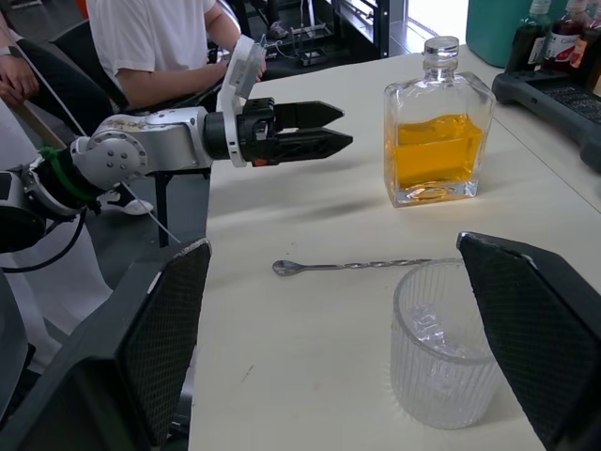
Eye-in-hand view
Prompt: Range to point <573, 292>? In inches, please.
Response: 2.6 in

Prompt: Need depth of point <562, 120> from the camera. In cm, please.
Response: 42.5 cm

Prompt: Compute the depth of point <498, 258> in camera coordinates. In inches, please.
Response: 3.3 in

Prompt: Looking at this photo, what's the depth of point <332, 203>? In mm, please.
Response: 417 mm

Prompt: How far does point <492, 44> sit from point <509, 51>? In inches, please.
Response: 1.2 in

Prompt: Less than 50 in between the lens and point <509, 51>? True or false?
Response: true

